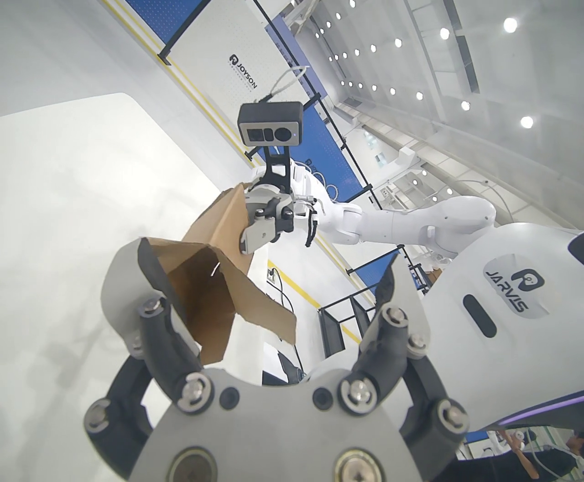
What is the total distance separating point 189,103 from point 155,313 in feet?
9.626

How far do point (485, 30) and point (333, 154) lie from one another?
8.836 ft

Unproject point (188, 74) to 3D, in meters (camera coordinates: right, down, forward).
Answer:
(-1.046, -1.962, 2.418)

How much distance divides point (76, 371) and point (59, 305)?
0.254ft

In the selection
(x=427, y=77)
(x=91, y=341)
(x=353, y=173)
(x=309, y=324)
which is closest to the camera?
(x=91, y=341)

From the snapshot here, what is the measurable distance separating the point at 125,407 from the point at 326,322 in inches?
90.74

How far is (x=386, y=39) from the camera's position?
13.333 ft

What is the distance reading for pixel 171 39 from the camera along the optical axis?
220.4 centimetres

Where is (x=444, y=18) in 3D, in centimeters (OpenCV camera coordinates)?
(249.1, -342.2, 289.2)

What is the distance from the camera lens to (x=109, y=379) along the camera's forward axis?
0.787 ft

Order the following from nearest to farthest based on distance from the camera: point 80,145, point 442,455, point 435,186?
point 442,455 → point 80,145 → point 435,186

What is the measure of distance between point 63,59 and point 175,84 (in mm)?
1307

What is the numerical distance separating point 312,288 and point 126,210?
2.282 meters

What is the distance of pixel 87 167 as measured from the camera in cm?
34.6

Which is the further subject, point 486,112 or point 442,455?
point 486,112

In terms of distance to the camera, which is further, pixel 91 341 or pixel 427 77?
pixel 427 77

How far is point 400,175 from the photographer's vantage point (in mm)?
5101

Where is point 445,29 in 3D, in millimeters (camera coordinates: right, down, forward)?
(2561, -3315, 2997)

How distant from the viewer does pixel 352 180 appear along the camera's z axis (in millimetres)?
3146

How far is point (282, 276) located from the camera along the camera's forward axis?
6.926ft

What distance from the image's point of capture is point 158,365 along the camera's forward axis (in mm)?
60

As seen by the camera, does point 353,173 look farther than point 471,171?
No

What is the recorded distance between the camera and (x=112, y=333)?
0.873ft
